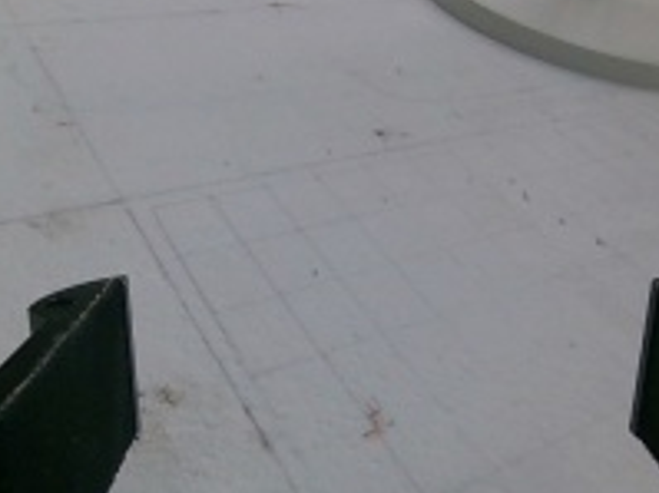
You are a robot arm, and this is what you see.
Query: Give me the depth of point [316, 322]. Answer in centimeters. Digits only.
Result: 19.7
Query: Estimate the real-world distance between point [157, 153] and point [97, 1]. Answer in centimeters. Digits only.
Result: 12.7
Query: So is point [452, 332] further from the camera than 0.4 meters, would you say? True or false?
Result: False.
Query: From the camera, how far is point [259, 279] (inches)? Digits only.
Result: 8.1
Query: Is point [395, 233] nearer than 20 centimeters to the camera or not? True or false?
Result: False.
